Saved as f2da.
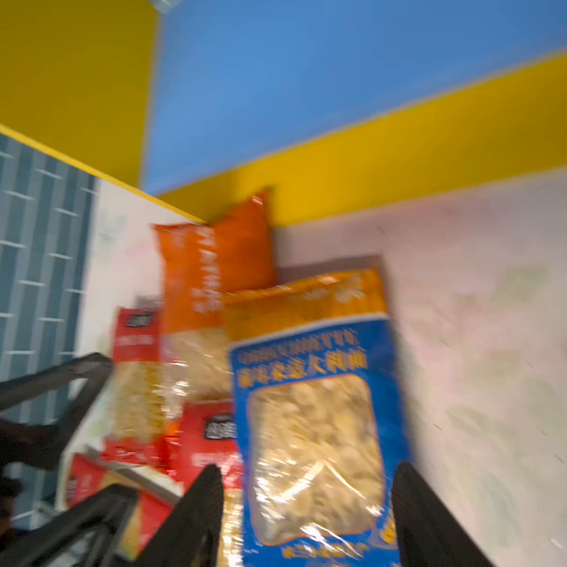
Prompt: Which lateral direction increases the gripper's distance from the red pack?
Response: Right.

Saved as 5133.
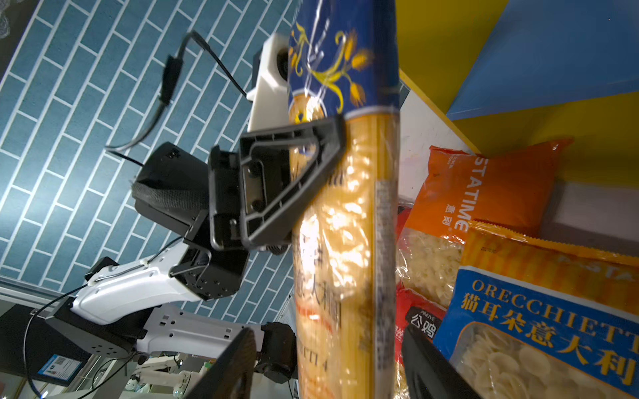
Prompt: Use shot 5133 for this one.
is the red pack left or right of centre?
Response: Right.

